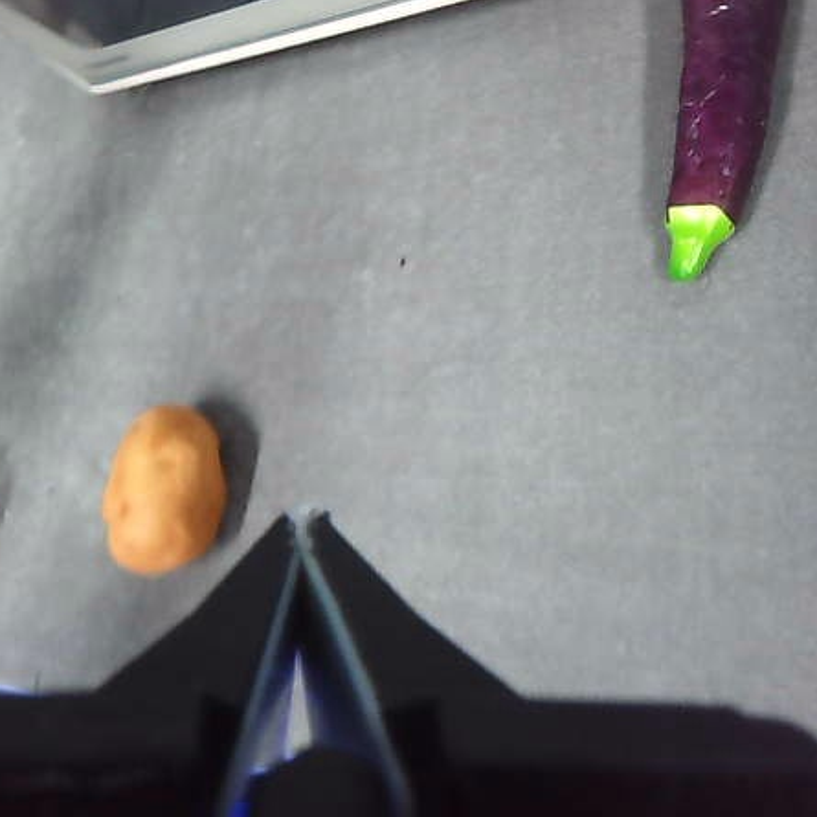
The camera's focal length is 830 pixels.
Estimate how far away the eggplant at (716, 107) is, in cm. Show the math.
Actual span ~ 3.7 cm
Edge pixels: (679, 105), (769, 110)
Apparent span = sqrt((769 - 679)**2 + (110 - 105)**2) = 90 px
Depth = focal length * actual span / apparent span = 830 * 3.7 / 90 = 34.1 cm
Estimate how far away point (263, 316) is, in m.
0.491
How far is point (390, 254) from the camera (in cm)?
45.4
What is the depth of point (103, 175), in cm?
60.9
